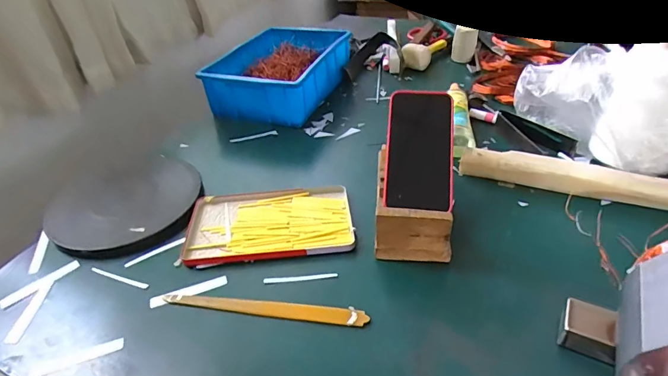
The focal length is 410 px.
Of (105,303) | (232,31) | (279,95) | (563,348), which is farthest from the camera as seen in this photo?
(232,31)

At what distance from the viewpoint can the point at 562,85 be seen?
533 mm

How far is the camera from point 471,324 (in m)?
0.388

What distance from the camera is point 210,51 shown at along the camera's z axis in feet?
4.020

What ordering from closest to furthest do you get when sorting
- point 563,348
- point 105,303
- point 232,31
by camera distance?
point 563,348 < point 105,303 < point 232,31

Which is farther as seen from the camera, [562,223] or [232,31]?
[232,31]

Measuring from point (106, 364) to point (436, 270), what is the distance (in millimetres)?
338

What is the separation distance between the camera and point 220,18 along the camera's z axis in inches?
50.41

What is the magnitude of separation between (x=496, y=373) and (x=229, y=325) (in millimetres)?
243

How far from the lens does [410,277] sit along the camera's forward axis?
0.443 meters

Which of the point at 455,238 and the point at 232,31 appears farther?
the point at 232,31

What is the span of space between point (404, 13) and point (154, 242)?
1.582m

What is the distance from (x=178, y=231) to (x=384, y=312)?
26.9 centimetres

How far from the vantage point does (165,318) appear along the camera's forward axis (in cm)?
41.2

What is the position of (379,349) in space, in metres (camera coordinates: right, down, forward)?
(0.042, 0.149, 0.376)

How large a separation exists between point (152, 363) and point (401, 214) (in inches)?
10.90

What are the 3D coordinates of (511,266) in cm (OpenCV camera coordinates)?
(19.6, 8.7, 45.0)

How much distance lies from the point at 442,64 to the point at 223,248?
25.76 inches

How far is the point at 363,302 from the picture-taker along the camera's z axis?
416mm

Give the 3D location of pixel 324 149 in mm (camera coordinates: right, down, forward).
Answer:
(-15, -63, 666)

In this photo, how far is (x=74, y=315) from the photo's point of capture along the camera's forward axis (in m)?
0.409

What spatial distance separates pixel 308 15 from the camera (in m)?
1.673

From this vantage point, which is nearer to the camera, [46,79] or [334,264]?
[334,264]
